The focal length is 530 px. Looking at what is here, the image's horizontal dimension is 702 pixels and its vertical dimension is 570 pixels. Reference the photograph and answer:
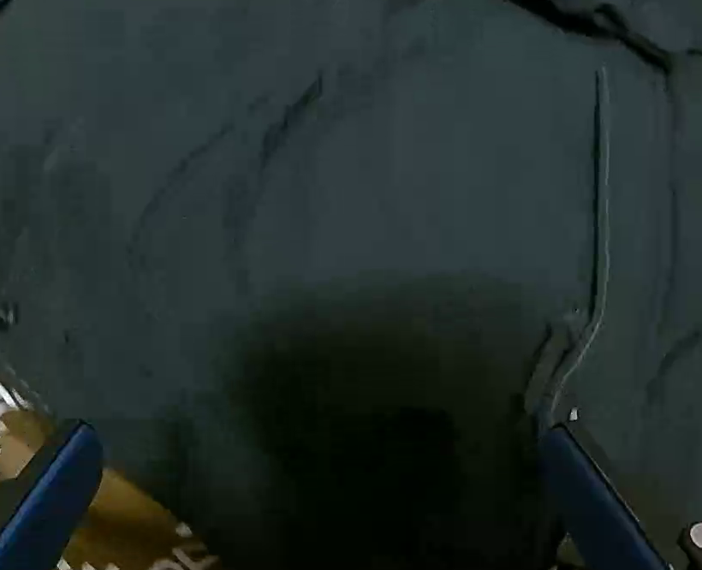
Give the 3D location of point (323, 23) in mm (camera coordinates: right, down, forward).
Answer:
(-13, -139, 255)

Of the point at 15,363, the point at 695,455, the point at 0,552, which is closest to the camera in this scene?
the point at 0,552

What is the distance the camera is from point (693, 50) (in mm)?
238

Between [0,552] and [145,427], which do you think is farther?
[145,427]

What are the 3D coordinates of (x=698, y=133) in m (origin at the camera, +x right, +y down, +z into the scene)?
(0.167, -0.071, 0.204)

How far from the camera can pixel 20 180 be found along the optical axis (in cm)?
17.5

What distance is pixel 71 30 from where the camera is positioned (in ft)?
0.68

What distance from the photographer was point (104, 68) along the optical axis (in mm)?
198

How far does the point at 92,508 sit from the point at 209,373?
6.3 cm

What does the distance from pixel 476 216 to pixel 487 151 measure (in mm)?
31

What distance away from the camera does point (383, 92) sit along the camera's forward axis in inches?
8.44

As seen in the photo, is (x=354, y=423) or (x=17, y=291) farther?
(x=17, y=291)

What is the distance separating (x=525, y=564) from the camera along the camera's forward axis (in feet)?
0.43

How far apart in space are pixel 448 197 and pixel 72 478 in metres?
0.14

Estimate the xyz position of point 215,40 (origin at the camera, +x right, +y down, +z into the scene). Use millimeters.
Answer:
(-65, -118, 229)

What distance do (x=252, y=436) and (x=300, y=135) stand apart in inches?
4.56

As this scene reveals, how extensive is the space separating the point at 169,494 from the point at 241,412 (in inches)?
1.52

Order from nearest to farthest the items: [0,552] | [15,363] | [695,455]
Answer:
1. [0,552]
2. [695,455]
3. [15,363]

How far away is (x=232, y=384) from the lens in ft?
0.52

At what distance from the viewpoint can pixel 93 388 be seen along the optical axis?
163 millimetres

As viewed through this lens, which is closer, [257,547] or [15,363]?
[257,547]

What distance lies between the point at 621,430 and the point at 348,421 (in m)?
0.09

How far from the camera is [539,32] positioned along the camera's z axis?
23.5 cm
